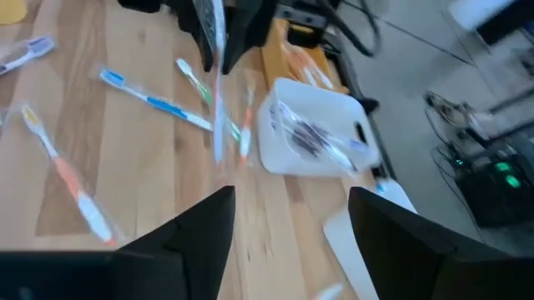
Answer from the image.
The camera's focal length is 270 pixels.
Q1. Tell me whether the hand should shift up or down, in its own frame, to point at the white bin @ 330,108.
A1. down

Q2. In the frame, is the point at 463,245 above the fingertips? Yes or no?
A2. no

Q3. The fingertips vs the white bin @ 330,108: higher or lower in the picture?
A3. lower

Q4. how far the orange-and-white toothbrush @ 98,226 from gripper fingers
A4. 0.268 m

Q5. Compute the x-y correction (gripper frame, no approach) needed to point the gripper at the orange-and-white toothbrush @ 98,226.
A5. left by 0.190 m; down by 0.121 m

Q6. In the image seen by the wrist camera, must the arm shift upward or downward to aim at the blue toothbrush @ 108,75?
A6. up

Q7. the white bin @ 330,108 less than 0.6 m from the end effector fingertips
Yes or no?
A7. yes

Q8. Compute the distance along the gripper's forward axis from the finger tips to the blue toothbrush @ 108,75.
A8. 0.277 m

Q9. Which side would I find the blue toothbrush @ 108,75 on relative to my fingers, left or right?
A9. left

